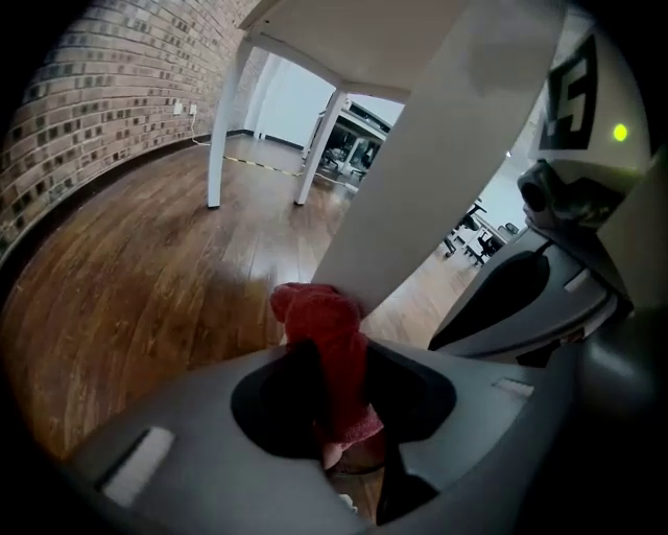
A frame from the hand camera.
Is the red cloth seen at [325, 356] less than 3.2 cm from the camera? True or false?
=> false
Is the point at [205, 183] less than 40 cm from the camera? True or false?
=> false
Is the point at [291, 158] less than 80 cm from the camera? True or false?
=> false
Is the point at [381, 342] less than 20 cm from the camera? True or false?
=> true
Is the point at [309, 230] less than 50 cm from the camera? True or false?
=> false
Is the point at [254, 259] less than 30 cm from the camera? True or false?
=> false
